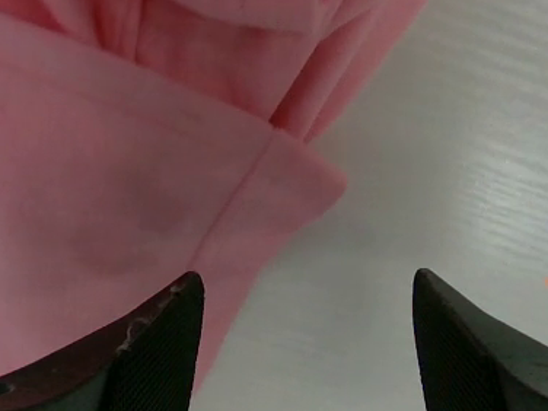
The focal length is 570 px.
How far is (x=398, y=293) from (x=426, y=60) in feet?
0.241

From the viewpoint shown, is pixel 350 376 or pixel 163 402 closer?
pixel 163 402

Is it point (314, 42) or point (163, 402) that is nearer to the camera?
point (163, 402)

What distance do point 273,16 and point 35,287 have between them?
0.335ft

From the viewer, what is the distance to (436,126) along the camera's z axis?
0.160 m

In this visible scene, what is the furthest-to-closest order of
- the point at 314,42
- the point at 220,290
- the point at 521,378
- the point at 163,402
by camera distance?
the point at 220,290, the point at 314,42, the point at 163,402, the point at 521,378

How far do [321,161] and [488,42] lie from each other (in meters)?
0.055

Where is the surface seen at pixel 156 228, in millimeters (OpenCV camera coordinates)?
(-33, 6, 164)

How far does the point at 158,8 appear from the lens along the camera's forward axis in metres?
0.144

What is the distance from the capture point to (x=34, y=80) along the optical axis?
145 millimetres

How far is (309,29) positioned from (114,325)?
7.9 cm

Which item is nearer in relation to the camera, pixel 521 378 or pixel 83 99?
pixel 521 378

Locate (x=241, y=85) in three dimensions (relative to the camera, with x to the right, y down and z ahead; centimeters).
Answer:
(-0.8, -3.1, 14.8)

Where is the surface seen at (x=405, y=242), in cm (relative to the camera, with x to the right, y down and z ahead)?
(4.1, 1.1, 17.4)

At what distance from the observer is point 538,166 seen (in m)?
0.159

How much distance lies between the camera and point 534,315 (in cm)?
17.6

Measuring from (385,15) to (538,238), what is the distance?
0.080m

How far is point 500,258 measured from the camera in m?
0.171

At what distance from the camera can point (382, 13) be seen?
14.5cm

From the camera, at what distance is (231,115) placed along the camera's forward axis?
14.9cm

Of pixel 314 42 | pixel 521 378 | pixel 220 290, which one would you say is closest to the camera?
pixel 521 378

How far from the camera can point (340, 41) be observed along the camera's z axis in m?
0.145

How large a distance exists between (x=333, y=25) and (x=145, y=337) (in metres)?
0.085
